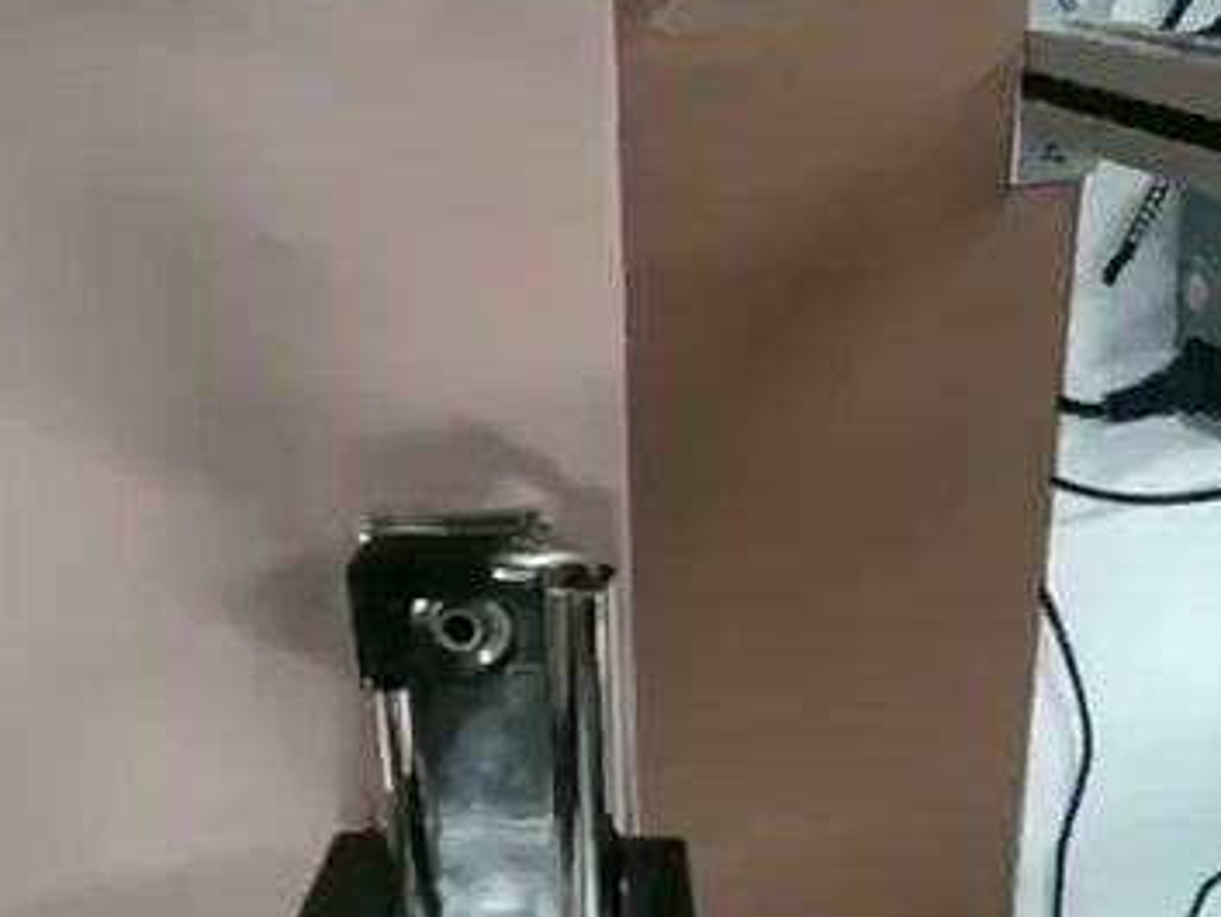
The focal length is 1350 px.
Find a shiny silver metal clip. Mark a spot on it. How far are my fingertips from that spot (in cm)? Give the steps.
Where the fingertips would meet: at (515, 908), depth: about 15.6 cm
Shiny silver metal clip: at (479, 617), depth: about 13.5 cm
Ahead = object depth - fingertip depth = 13.5 - 15.6 = -2.1 cm
Right of the fingertips: about -0.3 cm
Down from the fingertips: about -3.6 cm
Distance = sqrt(ahead^2 + right^2 + down^2) = sqrt((-2.1)^2 + (-0.3)^2 + (-3.6)^2) = 4.2 cm
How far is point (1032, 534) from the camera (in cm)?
60.7
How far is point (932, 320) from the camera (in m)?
0.540
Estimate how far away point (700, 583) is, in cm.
55.3
